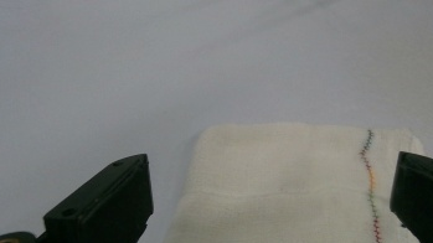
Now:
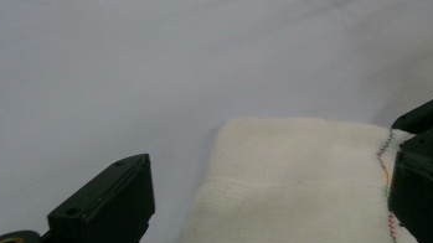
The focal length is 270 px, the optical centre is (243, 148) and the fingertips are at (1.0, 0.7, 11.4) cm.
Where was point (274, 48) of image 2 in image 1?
[258, 50]
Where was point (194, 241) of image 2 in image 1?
out of view
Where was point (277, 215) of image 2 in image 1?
[260, 225]
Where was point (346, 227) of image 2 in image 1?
[331, 235]
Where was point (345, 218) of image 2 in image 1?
[329, 226]
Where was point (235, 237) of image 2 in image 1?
out of view
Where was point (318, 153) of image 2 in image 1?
[301, 158]
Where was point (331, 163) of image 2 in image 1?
[315, 168]
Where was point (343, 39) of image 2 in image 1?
[327, 39]
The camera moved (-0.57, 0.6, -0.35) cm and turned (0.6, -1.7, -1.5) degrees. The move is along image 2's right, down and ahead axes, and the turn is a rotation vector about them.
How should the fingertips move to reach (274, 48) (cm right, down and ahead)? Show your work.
In image 1: (258, 50)
Lens distortion: small
Corrected for the turn = (258, 50) rotated by (-0.6, 1.7, 1.5) degrees = (269, 54)
Parallax in y = 54 − 48 = 6 px, too small to triangulate
Estimated depth ≈ 23.4 cm
Right of the camera = (x − centre x) × depth ÷ focal length = (274 − 243) × 23.4 ÷ 270 = 2.7 cm
Down from the camera = (y − centre y) × depth ÷ focal length = (48 − 148) × 23.4 ÷ 270 = -8.7 cm
Offset = (right, down, depth) − fingertips = (2.7, -8.7, 23.4) − (1.0, 0.7, 11.4) = (1.7, -9.4, 12.0) cm
Between the fingers? no
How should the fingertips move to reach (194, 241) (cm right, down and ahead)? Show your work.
In image 1: out of view, so can't triangulate
Estimated depth ≈ 13.1 cm
Right of the camera = (x − centre x) × depth ÷ focal length = (194 − 243) × 13.1 ÷ 270 = -2.4 cm
Down from the camera = (y − centre y) × depth ÷ focal length = (241 − 148) × 13.1 ÷ 270 = 4.5 cm
Offset = (right, down, depth) − fingertips = (-2.4, 4.5, 13.1) − (1.0, 0.7, 11.4) = (-3.4, 3.8, 1.7) cm
Between the fingers? no
